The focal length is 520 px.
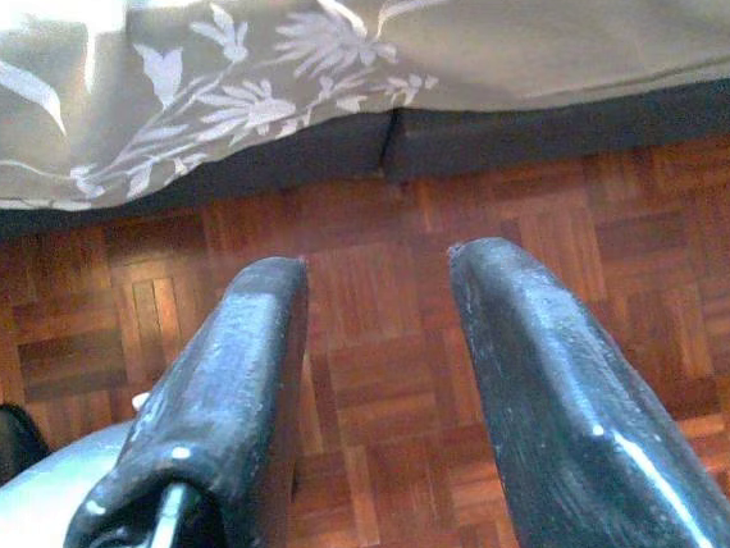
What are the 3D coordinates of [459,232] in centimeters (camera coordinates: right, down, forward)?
(12.9, -5.7, 70.5)

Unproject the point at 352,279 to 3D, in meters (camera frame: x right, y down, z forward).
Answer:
(-0.017, 0.008, 0.697)

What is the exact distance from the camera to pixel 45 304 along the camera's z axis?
681mm

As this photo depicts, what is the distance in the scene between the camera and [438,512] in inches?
27.51

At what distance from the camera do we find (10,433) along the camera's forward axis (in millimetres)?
666

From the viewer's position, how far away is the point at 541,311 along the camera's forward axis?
0.221 feet

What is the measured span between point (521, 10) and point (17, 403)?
2.429ft

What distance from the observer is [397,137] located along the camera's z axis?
49.5 cm

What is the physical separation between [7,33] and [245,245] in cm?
42.1

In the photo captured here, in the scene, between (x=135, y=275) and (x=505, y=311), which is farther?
(x=135, y=275)

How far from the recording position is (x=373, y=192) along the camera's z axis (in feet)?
2.290

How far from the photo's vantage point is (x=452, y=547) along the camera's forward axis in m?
0.699

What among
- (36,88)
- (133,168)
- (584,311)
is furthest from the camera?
(133,168)

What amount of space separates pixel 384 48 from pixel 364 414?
1.611 ft

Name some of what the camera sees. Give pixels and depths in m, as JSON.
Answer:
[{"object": "bed sheet", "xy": [226, 103], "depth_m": 0.363}]

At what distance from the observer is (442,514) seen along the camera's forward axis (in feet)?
2.293

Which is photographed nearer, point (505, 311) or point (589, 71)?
point (505, 311)

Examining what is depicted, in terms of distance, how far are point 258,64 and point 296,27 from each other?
0.131 feet
